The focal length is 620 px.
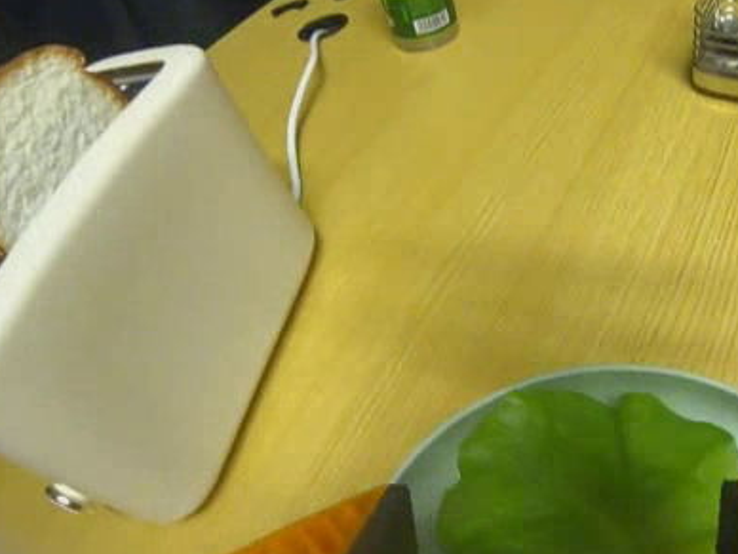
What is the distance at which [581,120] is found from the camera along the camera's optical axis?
1.330 ft

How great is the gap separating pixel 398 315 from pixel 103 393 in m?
0.174

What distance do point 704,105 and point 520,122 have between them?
13.5cm

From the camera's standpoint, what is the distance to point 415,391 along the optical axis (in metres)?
0.319

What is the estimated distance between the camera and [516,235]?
361mm

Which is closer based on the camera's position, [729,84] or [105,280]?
[105,280]

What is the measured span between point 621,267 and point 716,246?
56 millimetres

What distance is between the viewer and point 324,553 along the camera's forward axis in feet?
0.394

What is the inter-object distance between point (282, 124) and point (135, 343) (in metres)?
0.320

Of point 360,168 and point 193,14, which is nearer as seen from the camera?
point 360,168

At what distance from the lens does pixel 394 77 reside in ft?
1.712

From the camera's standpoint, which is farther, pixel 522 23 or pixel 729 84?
pixel 522 23

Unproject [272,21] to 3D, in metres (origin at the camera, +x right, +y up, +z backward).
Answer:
(-0.138, 0.348, -0.707)

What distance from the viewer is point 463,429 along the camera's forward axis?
0.261 metres

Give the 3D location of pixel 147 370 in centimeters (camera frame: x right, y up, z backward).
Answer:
(-10.3, -4.7, -27.0)

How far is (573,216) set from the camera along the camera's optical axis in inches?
13.93

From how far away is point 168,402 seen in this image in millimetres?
283
